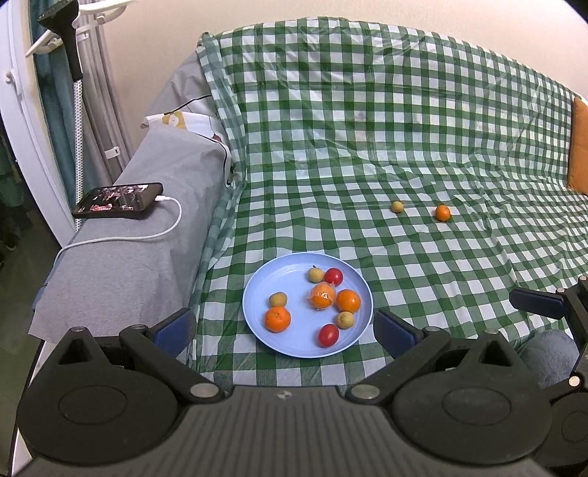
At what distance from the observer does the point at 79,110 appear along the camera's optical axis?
51.0 centimetres

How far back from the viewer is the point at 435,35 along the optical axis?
0.548 meters

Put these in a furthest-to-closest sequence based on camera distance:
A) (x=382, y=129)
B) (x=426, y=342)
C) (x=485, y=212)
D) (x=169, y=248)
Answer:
(x=382, y=129)
(x=485, y=212)
(x=169, y=248)
(x=426, y=342)

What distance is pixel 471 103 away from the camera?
24.83 inches

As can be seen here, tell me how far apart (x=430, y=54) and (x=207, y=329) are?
892mm

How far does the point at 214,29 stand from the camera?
0.663m

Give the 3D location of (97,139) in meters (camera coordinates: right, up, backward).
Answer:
(-0.635, 0.352, -0.706)

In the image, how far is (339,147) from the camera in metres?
0.712

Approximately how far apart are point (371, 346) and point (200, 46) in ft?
2.678

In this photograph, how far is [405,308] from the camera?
0.407 meters

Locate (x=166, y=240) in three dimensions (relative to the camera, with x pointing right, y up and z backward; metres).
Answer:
(-0.169, 0.006, -0.357)

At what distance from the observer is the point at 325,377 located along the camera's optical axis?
33.9cm

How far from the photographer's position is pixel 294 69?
62.5cm

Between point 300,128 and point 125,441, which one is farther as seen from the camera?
point 300,128

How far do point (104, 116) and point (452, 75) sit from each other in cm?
111.1

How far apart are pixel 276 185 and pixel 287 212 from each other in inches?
4.88

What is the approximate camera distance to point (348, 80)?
0.635 metres

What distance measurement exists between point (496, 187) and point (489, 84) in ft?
1.149

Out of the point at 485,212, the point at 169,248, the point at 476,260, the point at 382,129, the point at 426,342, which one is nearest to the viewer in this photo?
the point at 426,342

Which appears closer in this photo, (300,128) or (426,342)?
(426,342)

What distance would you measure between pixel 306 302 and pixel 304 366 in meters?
0.105

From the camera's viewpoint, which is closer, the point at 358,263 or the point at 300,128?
the point at 358,263

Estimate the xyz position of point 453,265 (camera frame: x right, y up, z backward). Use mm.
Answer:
(330, -42, -470)
